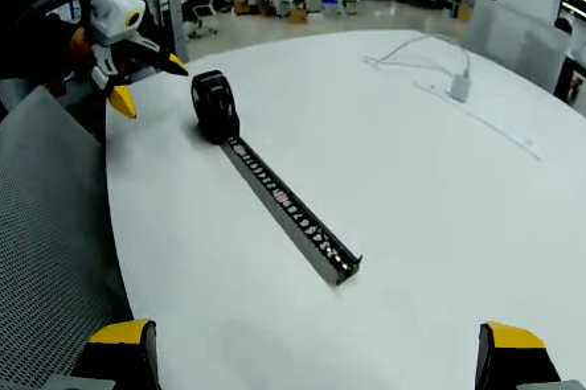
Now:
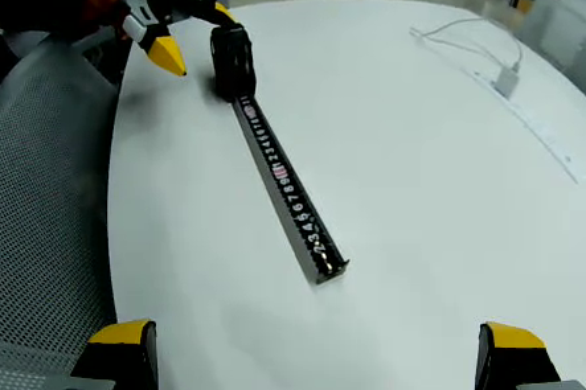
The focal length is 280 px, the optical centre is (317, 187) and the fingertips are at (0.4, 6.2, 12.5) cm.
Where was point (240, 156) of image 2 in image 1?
[238, 190]
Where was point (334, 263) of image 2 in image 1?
[348, 263]
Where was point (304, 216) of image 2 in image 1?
[312, 229]
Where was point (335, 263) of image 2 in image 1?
[349, 262]
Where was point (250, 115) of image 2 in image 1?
[241, 153]
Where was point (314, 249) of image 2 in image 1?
[327, 254]
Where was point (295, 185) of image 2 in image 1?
[297, 205]
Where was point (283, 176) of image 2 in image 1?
[284, 199]
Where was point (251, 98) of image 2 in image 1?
[238, 137]
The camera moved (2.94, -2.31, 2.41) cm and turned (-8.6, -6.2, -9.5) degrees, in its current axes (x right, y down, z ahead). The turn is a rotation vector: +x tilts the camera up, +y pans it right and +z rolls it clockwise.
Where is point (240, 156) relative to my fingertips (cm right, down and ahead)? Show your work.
Match in image 1: (238, 190)
Lens distortion: small
Without the rotation = (238, 190) rotated by (8.6, 6.2, 9.5) degrees = (273, 138)
Disparity in x = 273 - 240 = 33 px
Pixels from centre = 273 - 317 = -44 px
Depth = (focal length * move right - pixels from centre * move ahead) / disparity = (280 * 2.94 - (-44) * 2.41) / 33 = (823.2 - (-106.04)) / 33 = 929.24 / 33 = 28.2 cm
Right of the camera: about -8.0 cm
Down from the camera: about -3.2 cm
From the fingertips = (right, down, depth) - fingertips = (-8.0, -3.2, 28.2) - (0.4, 6.2, 12.5) = (-8.4, -9.4, 15.7) cm
Between the fingers? no
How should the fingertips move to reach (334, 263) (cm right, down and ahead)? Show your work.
Match in image 1: (348, 263)
Lens distortion: small
Without the rotation = (348, 263) rotated by (8.6, 6.2, 9.5) degrees = (368, 227)
Disparity in y = 227 - 263 = -36 px
Pixels from centre = 227 - 187 = 40 px
Depth = (focal length * move down - pixels from centre * move ahead) / disparity = (280 * (-2.31) - 40 * 2.41) / (-36) = (-646.8 - 96.4) / (-36) = -743.2 / (-36) = 20.6 cm
Right of the camera = (x - centre x) * depth / focal length = (334 - 317) * 20.6 / 280 = 1.3 cm
Down from the camera = (y - centre y) * depth / focal length = (263 - 187) * 20.6 / 280 = 5.6 cm
From the fingertips = (right, down, depth) - fingertips = (1.3, 5.6, 20.6) - (0.4, 6.2, 12.5) = (0.9, -0.6, 8.1) cm
Between the fingers? no
